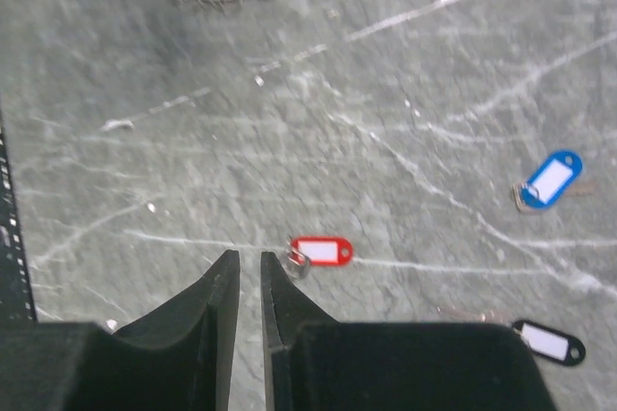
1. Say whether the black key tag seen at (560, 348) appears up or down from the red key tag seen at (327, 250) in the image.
down
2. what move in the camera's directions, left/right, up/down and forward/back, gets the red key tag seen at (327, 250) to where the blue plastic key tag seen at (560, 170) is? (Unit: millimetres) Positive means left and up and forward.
(-161, 60, -30)
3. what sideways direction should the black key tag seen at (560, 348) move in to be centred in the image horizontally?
left
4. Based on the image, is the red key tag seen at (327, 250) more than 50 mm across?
no
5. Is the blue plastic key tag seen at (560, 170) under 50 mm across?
yes
